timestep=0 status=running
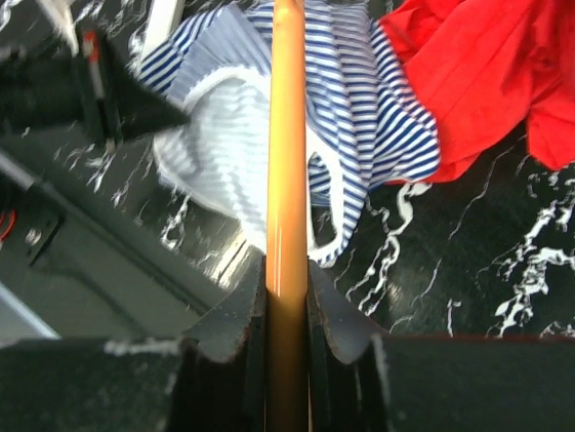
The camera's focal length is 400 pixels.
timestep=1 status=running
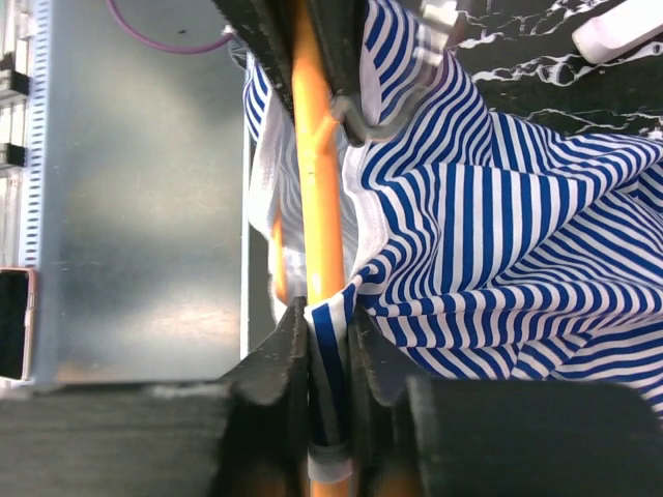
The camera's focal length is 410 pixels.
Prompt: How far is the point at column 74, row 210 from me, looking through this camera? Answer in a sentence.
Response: The depth is 21.1 in.

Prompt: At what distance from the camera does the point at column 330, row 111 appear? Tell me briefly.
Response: Somewhere near 4.9 in.

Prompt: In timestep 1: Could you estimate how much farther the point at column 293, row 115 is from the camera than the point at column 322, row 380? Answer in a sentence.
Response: Depth difference is 1.1 in.

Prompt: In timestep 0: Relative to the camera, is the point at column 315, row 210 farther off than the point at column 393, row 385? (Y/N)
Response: Y

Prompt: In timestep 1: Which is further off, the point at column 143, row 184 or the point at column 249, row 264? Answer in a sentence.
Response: That's the point at column 143, row 184.

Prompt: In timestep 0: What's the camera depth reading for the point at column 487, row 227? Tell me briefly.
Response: Roughly 15.2 in from the viewpoint.

